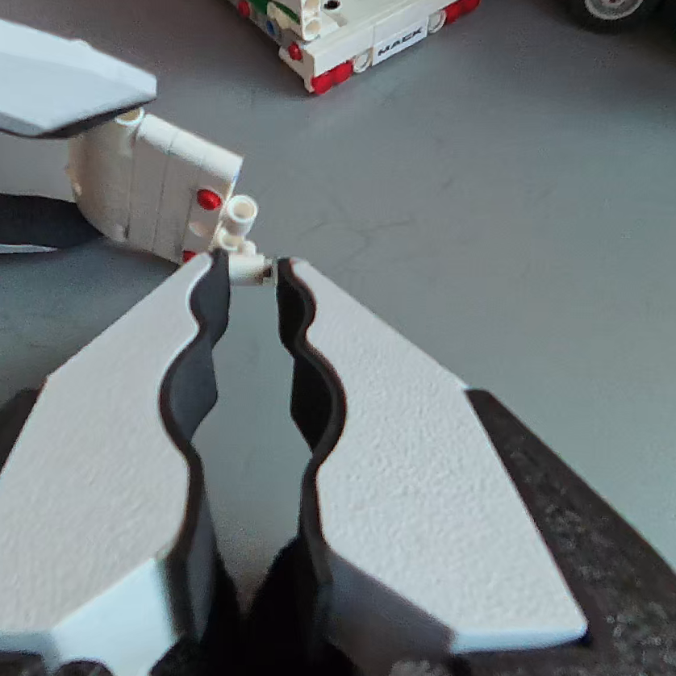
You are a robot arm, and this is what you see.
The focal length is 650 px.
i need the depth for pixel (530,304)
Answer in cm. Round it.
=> 19
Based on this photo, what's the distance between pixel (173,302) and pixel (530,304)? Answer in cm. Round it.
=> 12
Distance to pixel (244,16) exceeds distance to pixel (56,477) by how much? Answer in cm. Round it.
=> 16
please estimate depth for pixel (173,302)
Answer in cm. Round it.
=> 11
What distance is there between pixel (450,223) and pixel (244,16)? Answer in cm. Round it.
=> 11
